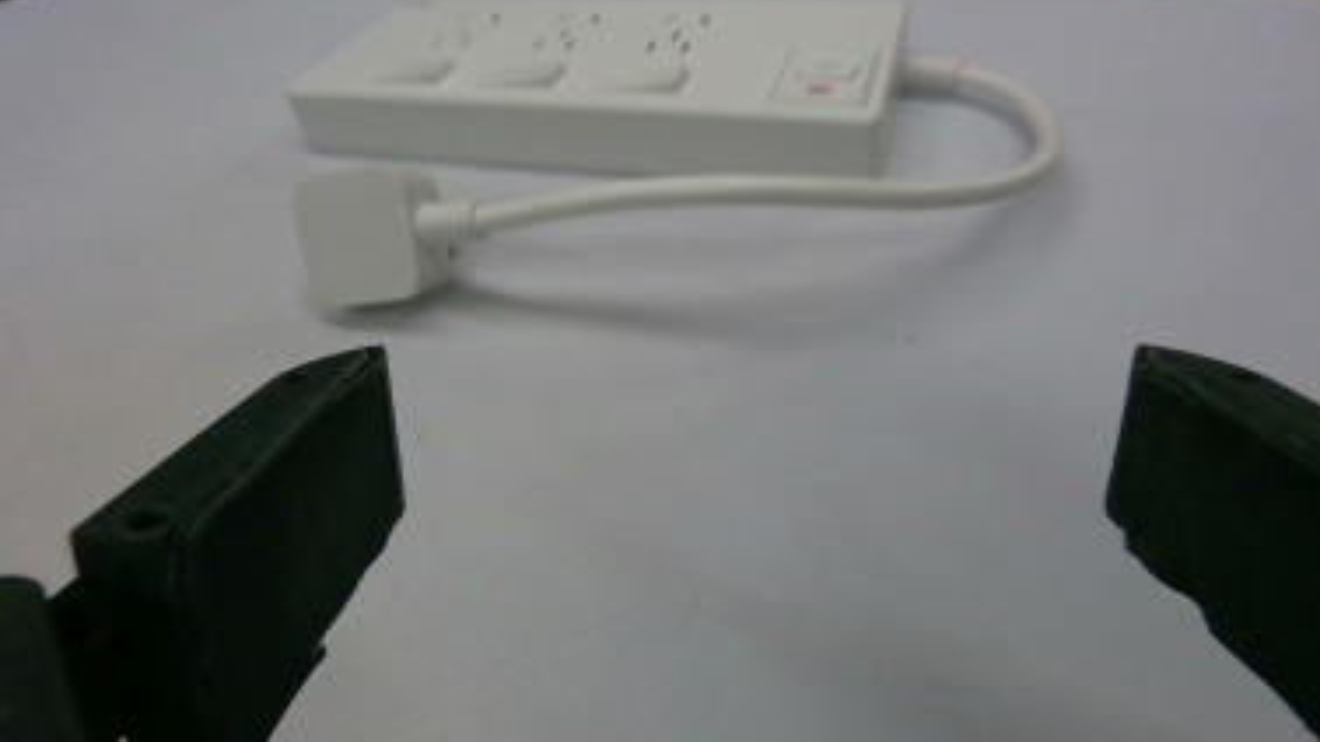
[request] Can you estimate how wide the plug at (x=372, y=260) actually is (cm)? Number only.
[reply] 3.3
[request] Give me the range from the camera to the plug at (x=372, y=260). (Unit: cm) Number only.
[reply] 19.7
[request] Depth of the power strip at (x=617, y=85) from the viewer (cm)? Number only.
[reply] 24.0
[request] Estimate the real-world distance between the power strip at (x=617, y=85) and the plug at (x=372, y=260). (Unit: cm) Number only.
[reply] 9.5
